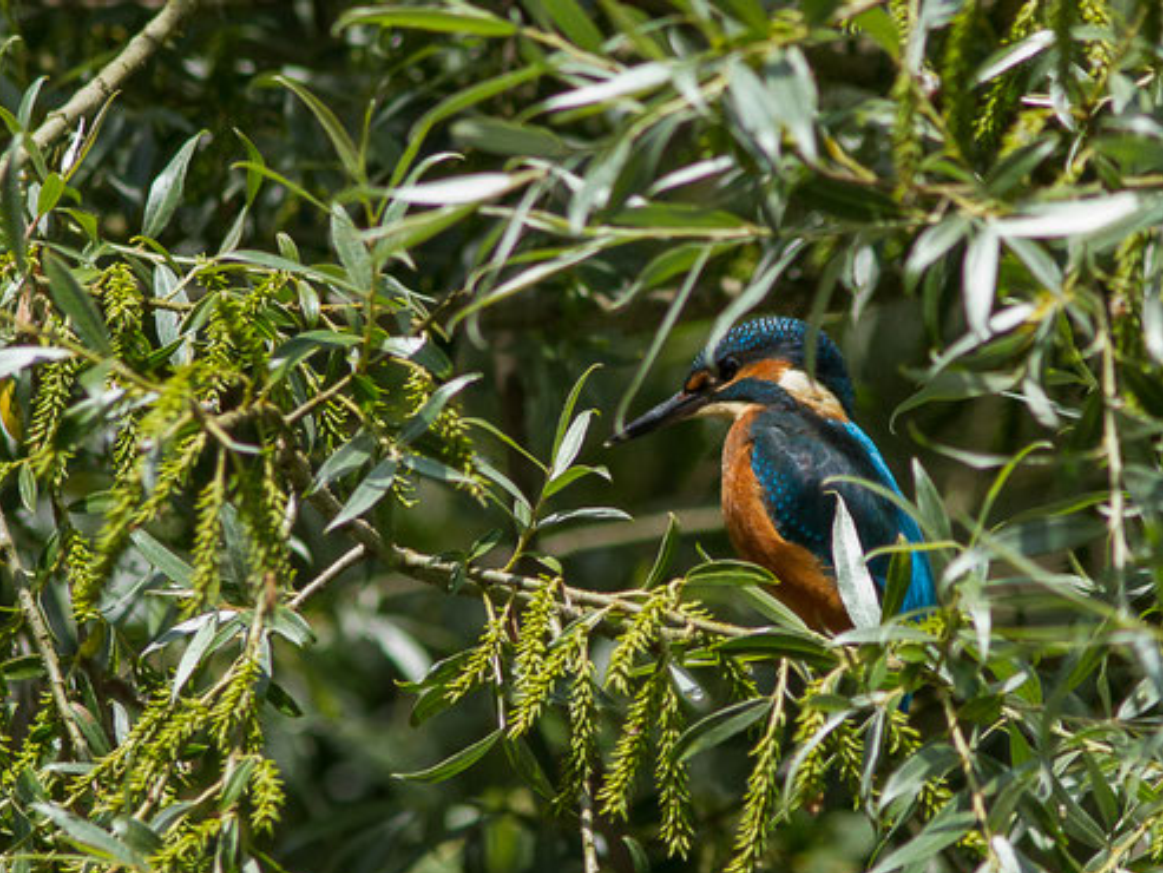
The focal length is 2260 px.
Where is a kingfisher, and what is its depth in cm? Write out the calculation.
Position in the image: (793, 463)
Opposite edges: (727, 331), (904, 612)
Span in the image = sqrt((904 - 727)^2 + (612 - 331)^2) = 332 px
Actual span: about 10.5 cm
Depth = focal length * actual span / span in the image = 2260 * 10.5 / 332 = 71.5 cm
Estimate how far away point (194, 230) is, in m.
0.69
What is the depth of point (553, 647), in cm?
49.3
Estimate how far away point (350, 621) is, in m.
0.82
